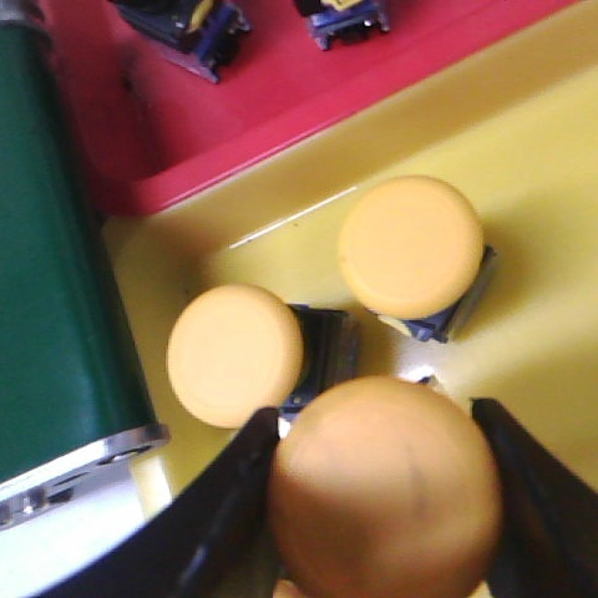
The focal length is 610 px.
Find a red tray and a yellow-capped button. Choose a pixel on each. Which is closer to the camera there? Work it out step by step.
Red tray: at (163, 133), depth ≈ 27.0 cm
Yellow-capped button: at (234, 349), depth ≈ 16.3 cm
Compare the depths: 16.3 < 27.0
Closer to the camera: yellow-capped button
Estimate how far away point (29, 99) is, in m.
0.208
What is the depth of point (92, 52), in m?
0.269
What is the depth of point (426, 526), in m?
0.085
